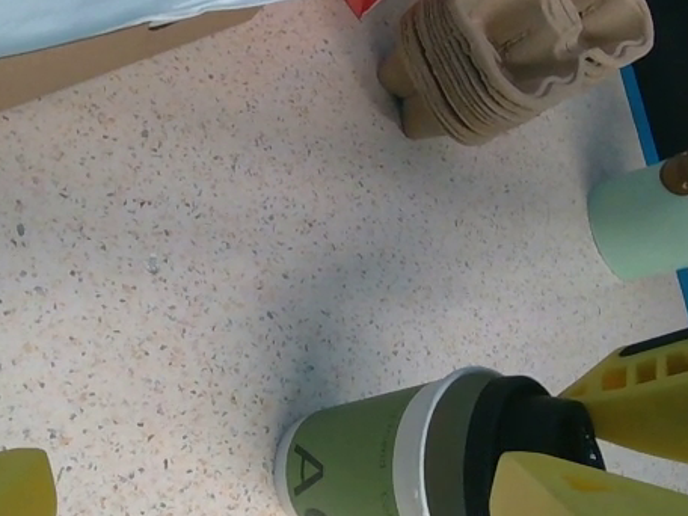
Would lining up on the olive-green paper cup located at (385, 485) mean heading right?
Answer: Yes.
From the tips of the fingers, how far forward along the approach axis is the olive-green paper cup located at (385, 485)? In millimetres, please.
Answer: 96 mm.
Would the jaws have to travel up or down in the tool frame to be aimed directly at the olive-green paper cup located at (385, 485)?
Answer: Down.
